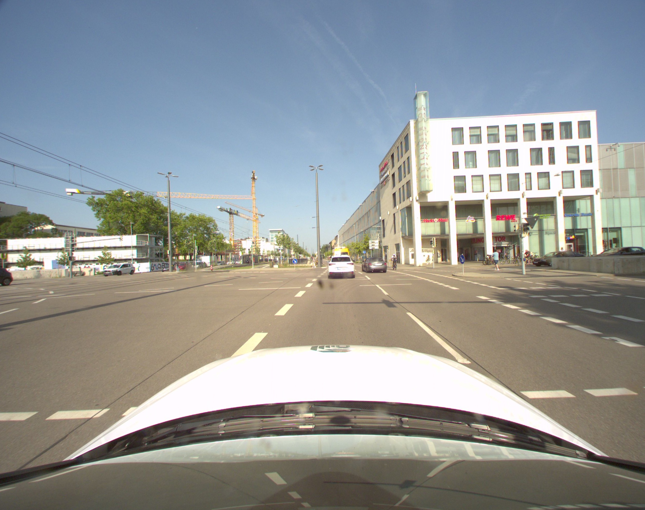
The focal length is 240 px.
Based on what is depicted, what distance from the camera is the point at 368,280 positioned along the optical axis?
47.5ft

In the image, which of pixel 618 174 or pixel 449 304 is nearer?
pixel 449 304

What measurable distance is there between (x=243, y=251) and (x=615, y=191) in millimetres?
77057

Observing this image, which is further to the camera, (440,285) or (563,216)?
(563,216)

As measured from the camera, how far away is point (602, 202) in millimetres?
37537

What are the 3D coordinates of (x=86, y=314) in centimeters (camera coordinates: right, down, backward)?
(-655, 164, -657)

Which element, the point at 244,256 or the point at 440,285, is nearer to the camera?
the point at 440,285

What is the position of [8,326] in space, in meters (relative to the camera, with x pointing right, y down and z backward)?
(-7.23, 1.63, -5.49)

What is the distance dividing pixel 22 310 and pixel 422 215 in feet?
131

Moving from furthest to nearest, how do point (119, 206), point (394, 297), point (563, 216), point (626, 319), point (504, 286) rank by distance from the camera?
1. point (119, 206)
2. point (563, 216)
3. point (504, 286)
4. point (394, 297)
5. point (626, 319)

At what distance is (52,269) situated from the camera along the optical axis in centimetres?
4707

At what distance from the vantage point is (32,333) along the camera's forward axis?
4.93 metres

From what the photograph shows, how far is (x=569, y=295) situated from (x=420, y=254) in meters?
27.1

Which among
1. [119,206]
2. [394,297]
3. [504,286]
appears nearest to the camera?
[394,297]

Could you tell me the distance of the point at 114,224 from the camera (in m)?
65.3

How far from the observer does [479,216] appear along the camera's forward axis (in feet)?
125

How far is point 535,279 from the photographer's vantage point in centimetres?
1277

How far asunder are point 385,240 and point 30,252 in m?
80.7

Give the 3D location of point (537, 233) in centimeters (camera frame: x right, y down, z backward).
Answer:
(3290, -302, -3769)

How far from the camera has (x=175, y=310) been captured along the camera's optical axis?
6.94m

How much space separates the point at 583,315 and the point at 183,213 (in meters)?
90.7

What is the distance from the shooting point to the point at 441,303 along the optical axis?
7.32m

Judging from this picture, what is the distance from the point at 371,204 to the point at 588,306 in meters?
57.6
